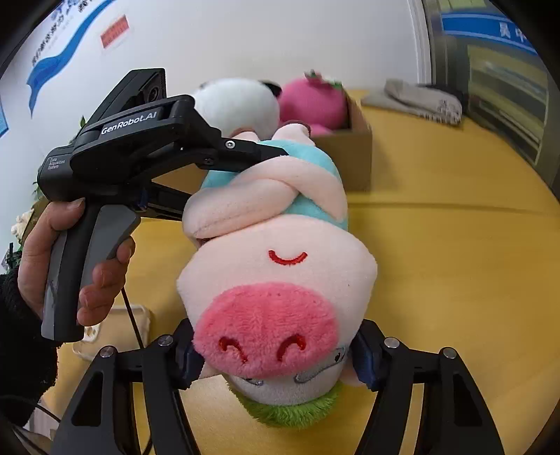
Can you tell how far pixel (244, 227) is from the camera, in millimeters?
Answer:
89 mm
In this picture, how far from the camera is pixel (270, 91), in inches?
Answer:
10.4 in
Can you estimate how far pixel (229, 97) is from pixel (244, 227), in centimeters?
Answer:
24.4 cm
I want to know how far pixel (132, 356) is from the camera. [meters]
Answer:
0.065 m
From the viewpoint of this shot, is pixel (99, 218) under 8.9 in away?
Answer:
yes
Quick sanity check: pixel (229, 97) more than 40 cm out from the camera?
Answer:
no
